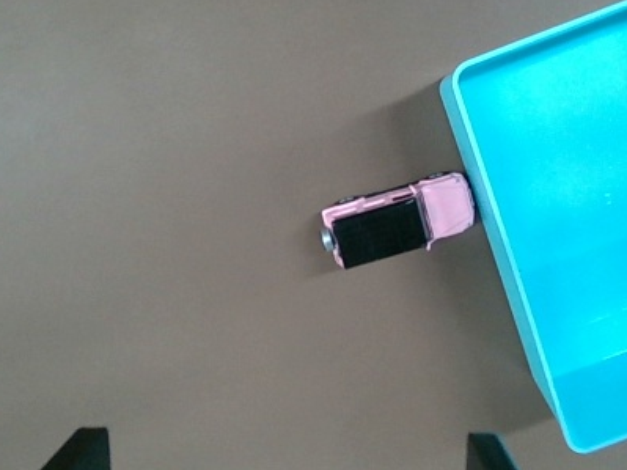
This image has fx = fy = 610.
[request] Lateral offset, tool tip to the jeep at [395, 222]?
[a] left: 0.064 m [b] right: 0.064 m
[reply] b
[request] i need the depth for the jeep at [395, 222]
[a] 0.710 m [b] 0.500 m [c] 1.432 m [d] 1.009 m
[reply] b
